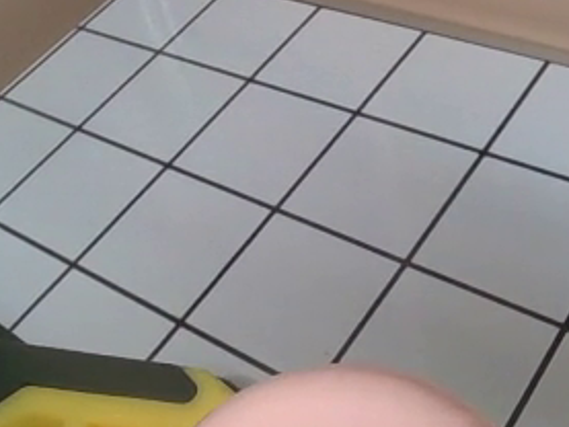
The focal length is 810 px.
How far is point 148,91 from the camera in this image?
65.6 centimetres

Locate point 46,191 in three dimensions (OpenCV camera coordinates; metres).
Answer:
(-0.176, -0.016, 0.603)

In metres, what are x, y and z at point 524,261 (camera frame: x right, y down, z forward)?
(0.139, 0.028, 0.467)

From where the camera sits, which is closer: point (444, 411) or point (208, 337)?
point (444, 411)

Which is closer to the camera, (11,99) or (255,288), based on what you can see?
(255,288)

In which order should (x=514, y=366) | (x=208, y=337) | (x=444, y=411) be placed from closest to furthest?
(x=444, y=411)
(x=514, y=366)
(x=208, y=337)

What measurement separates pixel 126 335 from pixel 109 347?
0.012 metres

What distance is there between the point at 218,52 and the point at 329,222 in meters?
0.218

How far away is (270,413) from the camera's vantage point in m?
0.097

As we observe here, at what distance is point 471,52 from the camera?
0.598 meters

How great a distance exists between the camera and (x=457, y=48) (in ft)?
1.984

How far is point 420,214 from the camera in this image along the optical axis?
50.8cm

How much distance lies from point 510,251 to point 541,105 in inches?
4.99

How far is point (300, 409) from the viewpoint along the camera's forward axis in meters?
0.096

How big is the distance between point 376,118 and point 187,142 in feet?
0.459

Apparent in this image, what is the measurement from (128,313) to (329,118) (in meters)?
0.201

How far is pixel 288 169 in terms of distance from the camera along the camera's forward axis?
56.1 cm

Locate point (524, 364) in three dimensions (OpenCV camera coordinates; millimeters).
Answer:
(127, 80, 424)

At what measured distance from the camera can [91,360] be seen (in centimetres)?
12.2

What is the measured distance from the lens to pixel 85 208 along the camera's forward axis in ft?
1.908

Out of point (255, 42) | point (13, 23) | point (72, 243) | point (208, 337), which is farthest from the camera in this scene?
point (13, 23)

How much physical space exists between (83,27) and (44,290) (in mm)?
300

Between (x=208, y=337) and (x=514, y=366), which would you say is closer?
(x=514, y=366)
